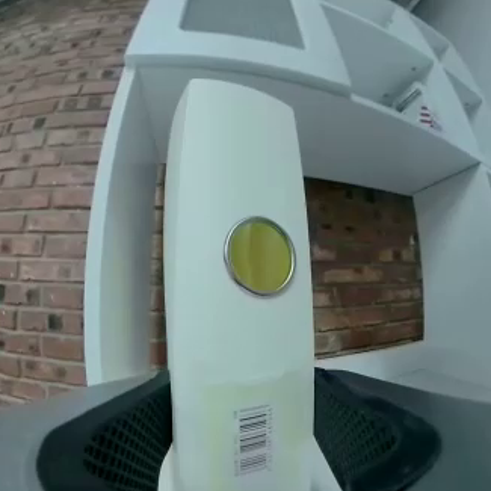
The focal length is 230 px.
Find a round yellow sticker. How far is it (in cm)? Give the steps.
Pixel: (262, 254)
Opposite edges: (260, 216), (260, 295)
Apparent size = 295 - 216 = 79 px
True size ≈ 2.9 cm
Depth = focal length · true size / apparent size = 230 · 2.9 / 79 = 8.4 cm
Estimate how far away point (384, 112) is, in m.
0.277
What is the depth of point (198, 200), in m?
0.078
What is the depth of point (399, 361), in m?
0.471
